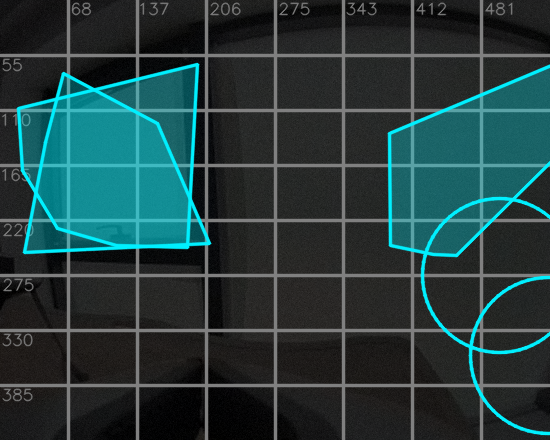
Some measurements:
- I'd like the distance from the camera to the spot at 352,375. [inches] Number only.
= 15.9
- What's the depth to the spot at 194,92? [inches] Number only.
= 32.2
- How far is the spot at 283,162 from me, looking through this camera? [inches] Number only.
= 35.8
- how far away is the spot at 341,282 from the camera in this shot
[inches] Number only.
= 35.6
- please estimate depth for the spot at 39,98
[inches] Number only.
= 33.9
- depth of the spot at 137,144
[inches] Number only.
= 37.0
